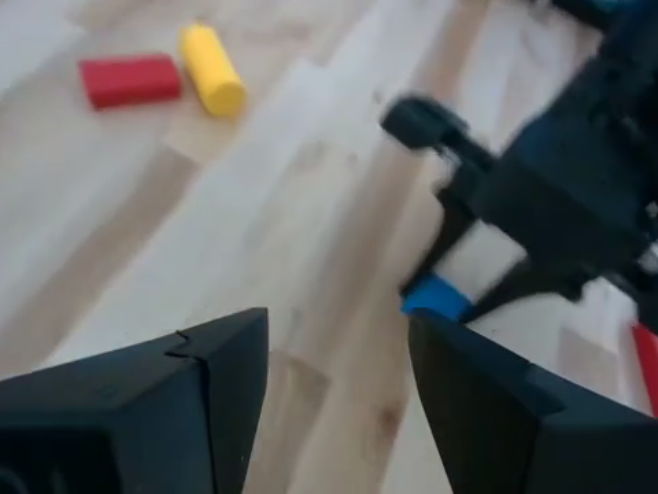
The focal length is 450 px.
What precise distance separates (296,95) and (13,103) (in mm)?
192

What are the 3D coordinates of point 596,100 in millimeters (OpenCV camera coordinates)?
(116, -63, 200)

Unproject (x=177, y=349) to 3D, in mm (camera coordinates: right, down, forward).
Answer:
(-25, 17, 71)

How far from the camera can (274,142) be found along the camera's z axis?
31.4cm

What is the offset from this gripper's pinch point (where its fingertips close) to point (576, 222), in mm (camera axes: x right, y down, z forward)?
(91, -29, 66)

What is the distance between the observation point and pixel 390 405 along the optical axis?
247mm

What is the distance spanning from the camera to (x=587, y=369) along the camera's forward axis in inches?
11.94

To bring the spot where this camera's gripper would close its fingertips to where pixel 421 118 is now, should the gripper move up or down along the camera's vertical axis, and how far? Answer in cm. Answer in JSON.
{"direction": "up", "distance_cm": 8.8}

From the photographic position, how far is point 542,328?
1.010ft

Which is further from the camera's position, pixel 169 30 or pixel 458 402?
pixel 169 30

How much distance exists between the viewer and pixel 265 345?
0.314 ft

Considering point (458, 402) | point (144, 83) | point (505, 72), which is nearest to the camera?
point (458, 402)

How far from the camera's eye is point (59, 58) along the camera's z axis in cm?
29.1

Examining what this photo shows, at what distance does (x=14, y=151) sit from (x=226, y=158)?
0.125 m

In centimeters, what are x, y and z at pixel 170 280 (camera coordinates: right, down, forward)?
(-8.8, 1.9, 24.0)

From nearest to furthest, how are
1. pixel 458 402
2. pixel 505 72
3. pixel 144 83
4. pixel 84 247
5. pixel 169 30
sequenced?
pixel 458 402 → pixel 84 247 → pixel 144 83 → pixel 169 30 → pixel 505 72

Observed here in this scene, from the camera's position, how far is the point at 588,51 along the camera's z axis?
534mm

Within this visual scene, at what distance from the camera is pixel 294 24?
388mm

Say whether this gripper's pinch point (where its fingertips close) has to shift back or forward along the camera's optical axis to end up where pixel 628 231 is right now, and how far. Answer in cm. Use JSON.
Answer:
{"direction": "forward", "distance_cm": 6.0}

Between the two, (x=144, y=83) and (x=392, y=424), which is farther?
(x=144, y=83)

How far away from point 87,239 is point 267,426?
0.460 feet

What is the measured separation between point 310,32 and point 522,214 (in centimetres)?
28.7

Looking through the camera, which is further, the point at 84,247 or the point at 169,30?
the point at 169,30

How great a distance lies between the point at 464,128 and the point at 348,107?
0.130m

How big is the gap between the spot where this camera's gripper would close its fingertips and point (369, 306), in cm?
16.5

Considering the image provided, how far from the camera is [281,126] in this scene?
0.324 meters

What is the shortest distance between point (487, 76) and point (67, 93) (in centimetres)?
36.8
